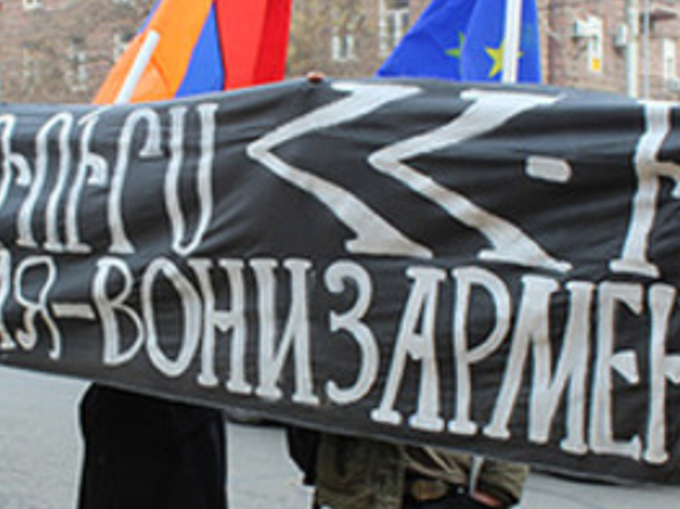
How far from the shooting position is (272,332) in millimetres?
3391

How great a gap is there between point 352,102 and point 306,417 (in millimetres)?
829

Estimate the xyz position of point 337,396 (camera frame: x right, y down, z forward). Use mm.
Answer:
(-8, 366, 3293)

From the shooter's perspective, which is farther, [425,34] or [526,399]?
[425,34]

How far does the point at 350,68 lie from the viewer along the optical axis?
31111mm

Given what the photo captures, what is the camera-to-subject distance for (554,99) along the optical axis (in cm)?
306

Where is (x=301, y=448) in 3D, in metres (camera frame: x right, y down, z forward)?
(-0.11, 0.55, 3.63)

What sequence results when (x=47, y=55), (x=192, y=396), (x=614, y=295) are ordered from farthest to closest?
(x=47, y=55) → (x=192, y=396) → (x=614, y=295)

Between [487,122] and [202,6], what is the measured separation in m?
2.31

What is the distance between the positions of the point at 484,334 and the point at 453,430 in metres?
0.24

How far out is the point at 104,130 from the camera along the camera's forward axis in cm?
378

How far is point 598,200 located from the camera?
2991 millimetres

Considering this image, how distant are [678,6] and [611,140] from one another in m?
38.4

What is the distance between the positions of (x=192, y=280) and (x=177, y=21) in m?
1.91

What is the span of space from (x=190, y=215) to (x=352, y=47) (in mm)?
28124

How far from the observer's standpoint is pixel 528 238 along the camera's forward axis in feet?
10.1

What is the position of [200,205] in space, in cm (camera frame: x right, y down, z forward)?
(-39, -14, 354)

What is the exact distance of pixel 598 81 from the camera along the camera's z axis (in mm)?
35058

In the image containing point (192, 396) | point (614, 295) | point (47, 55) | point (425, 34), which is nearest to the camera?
point (614, 295)

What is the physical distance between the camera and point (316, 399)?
332 centimetres

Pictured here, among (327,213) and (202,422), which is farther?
(202,422)

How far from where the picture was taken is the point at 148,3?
1186 inches
